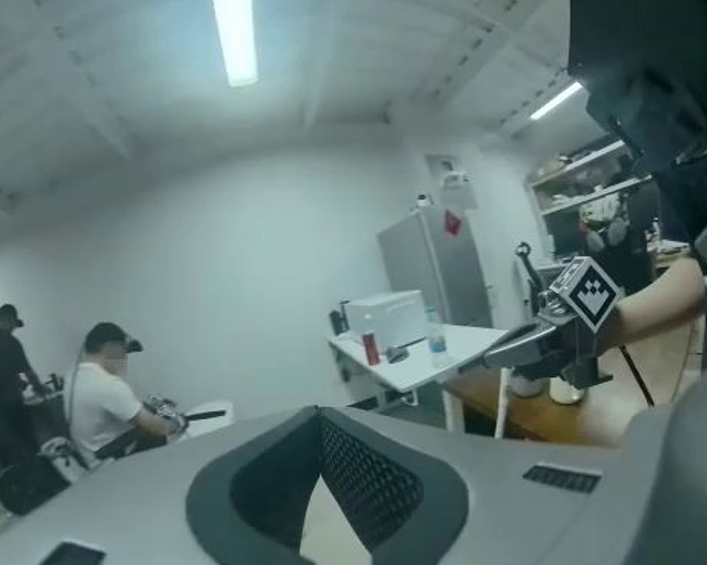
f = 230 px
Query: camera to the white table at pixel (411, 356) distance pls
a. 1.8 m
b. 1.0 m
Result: b
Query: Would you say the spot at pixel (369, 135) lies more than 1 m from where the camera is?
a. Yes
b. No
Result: a
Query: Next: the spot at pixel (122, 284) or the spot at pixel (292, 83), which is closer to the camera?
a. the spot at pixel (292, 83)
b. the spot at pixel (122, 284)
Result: b
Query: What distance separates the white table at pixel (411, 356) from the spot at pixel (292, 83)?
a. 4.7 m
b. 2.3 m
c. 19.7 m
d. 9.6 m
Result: b
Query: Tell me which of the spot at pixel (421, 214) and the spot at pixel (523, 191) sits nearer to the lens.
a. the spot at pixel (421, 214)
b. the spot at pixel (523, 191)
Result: a
